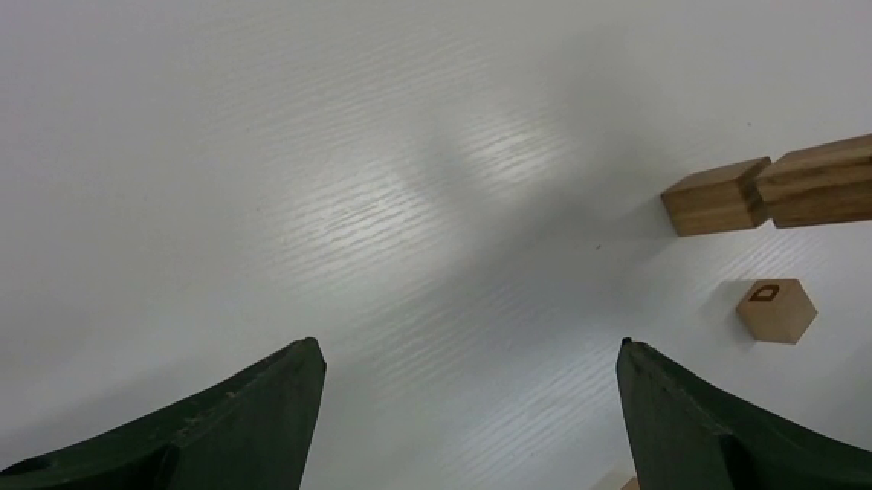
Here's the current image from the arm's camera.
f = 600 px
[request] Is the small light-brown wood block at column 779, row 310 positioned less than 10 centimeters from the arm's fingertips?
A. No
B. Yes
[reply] A
